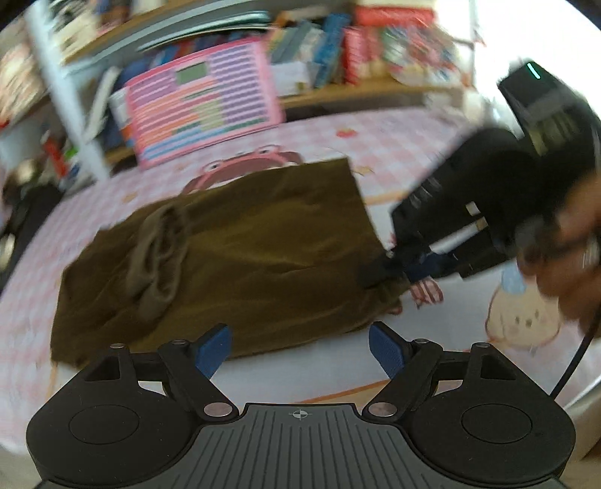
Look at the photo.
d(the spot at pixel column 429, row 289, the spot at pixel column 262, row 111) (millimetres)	462
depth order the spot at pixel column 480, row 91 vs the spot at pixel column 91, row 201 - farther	spot at pixel column 91, row 201
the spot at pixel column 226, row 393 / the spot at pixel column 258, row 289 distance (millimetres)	86
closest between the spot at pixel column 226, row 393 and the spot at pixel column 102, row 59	spot at pixel column 226, row 393
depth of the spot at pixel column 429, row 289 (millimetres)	217
